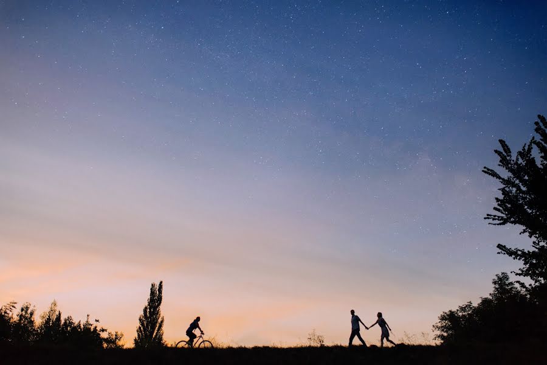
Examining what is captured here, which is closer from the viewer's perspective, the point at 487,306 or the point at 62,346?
the point at 62,346

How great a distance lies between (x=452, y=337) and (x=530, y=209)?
39528 millimetres

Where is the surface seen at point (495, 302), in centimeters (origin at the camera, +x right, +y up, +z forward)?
(2698, -1450, 4516)

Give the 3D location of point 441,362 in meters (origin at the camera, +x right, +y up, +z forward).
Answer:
(8.56, -9.18, 18.94)

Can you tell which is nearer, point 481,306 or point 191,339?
point 191,339

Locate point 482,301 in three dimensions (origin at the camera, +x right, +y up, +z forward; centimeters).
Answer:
(3197, -1815, 5678)

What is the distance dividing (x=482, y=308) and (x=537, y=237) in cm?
3554

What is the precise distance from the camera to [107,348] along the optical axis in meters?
23.1

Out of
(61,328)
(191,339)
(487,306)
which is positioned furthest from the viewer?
(487,306)

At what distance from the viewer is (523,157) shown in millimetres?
23438

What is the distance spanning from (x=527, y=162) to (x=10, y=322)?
135 ft

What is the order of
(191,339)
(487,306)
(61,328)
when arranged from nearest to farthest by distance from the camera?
(191,339) → (61,328) → (487,306)

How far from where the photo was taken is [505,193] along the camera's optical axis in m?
23.7

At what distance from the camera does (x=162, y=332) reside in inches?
2270

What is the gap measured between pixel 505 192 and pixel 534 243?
135 inches

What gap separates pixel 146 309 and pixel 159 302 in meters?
2.28

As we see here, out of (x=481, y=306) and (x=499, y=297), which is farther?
(x=481, y=306)

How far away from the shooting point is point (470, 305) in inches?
2461

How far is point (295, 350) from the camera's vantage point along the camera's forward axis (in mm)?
22156

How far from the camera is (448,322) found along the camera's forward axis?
63406mm

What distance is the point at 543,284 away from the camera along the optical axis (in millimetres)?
22828

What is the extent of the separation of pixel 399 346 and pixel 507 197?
1154cm

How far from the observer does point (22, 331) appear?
109ft
